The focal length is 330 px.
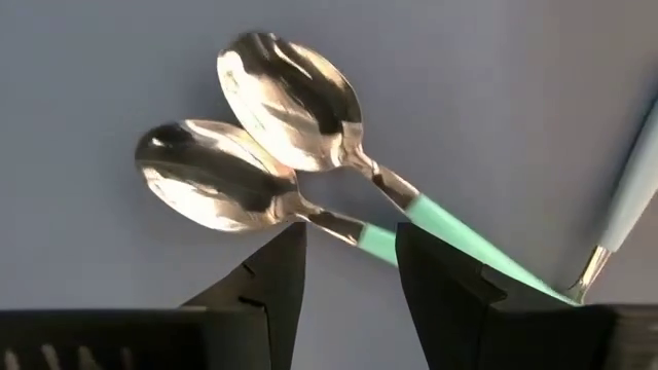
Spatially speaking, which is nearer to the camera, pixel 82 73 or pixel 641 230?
pixel 82 73

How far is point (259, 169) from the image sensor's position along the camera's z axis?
0.396 feet

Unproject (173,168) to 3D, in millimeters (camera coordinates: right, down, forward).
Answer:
(-54, -6, 117)

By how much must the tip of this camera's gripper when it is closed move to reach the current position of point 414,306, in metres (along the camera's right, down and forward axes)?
(0.014, 0.015, -0.017)

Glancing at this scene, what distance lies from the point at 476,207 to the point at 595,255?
0.064 metres

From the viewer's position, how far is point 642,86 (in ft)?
0.457

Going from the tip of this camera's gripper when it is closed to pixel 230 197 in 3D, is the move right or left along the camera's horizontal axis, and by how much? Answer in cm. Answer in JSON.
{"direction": "left", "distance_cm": 4.6}

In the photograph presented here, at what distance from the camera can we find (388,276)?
5.83 inches

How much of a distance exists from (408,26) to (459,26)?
0.065ft

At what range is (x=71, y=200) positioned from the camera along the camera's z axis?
0.129 metres

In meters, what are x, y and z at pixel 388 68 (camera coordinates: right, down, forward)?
(0.024, -0.045, 0.129)

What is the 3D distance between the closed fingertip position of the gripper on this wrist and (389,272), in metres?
0.047

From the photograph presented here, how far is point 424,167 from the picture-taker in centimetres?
13.9

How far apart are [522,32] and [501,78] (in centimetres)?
1.9

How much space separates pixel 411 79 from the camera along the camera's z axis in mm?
131

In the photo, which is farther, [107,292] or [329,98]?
[107,292]

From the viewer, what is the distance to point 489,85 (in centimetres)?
13.4

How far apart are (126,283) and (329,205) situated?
90mm

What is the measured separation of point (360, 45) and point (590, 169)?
0.376ft

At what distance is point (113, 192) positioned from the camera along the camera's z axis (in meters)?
0.130

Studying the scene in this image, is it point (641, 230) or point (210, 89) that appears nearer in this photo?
point (210, 89)

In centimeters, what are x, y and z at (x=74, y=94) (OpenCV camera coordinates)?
(-9.2, -3.3, 12.1)

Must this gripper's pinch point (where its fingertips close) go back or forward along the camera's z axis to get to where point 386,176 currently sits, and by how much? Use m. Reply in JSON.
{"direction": "forward", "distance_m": 0.022}

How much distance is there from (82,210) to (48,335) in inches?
4.67

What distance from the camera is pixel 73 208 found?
129 mm
